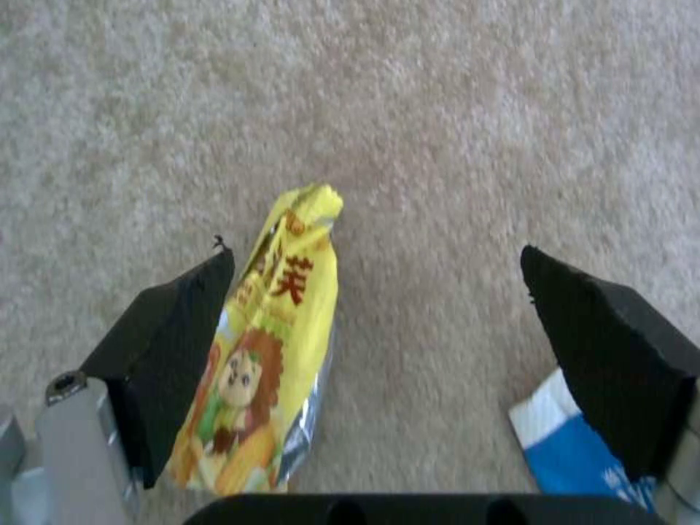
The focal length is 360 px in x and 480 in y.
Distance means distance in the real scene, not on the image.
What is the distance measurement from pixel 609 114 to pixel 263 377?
0.248 meters

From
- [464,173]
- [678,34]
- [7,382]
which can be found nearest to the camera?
[7,382]

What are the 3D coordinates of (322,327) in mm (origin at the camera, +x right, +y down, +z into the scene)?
(-13, 21, 149)

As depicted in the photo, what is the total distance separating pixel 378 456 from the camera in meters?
0.165

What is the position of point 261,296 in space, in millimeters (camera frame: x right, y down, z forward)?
(-39, 11, 149)

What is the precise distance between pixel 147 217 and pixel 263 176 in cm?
5.8

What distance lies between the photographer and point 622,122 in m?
0.232

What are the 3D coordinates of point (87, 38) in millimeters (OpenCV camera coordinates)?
(-141, -88, 186)

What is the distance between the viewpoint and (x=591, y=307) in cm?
9.2

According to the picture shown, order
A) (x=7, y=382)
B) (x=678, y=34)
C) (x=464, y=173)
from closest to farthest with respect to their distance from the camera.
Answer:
1. (x=7, y=382)
2. (x=464, y=173)
3. (x=678, y=34)

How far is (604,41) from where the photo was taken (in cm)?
24.5

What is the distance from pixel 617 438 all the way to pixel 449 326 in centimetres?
10.1

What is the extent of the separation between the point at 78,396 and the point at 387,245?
0.145 metres

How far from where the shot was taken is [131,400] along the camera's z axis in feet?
0.220

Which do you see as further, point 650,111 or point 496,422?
point 650,111

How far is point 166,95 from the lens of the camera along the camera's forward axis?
18.6 cm

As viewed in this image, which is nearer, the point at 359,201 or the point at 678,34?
the point at 359,201

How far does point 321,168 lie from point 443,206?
69 mm

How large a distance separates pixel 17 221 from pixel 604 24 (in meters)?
0.361

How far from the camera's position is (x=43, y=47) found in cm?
18.1

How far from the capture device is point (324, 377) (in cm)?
15.9

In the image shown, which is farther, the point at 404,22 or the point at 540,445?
the point at 404,22

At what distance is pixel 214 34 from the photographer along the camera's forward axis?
0.198 metres
